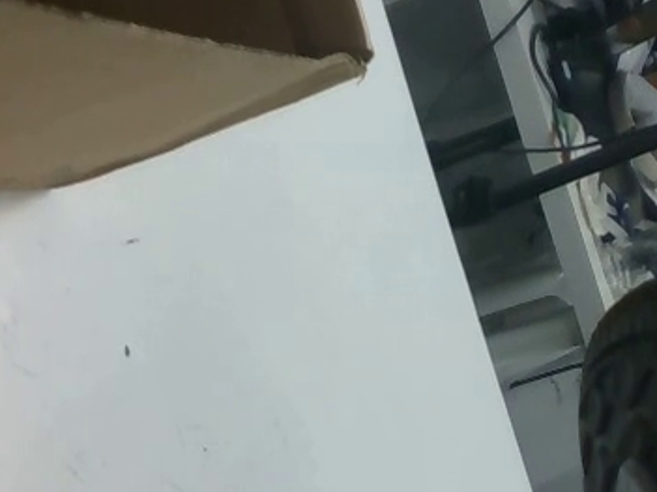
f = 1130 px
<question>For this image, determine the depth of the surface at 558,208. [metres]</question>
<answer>roughly 1.41 m</answer>
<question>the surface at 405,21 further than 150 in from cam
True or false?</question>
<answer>false</answer>
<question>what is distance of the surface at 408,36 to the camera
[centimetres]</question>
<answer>roughly 162 cm</answer>
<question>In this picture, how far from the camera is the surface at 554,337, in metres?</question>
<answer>roughly 2.50 m</answer>
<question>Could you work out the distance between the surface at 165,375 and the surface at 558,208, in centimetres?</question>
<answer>roughly 104 cm</answer>
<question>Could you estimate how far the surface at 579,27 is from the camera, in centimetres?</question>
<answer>roughly 177 cm</answer>
